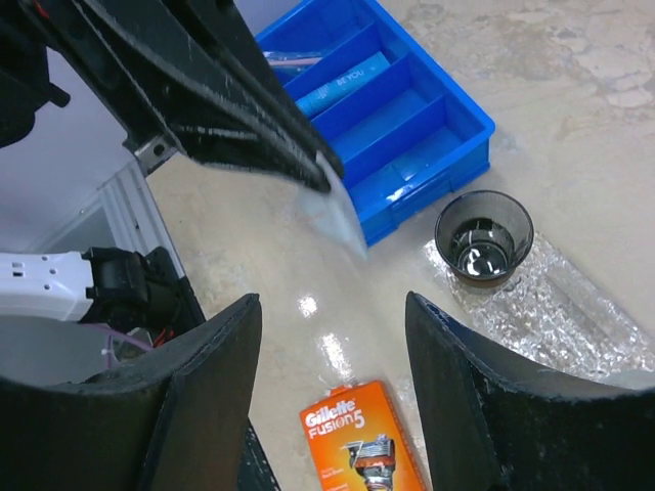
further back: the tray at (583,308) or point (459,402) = tray at (583,308)
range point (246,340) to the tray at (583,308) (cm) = 40.0
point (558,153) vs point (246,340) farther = point (558,153)
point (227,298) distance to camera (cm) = 55.5
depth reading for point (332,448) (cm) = 42.6
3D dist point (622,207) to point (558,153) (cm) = 9.1
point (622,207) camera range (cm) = 42.4
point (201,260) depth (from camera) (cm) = 59.1
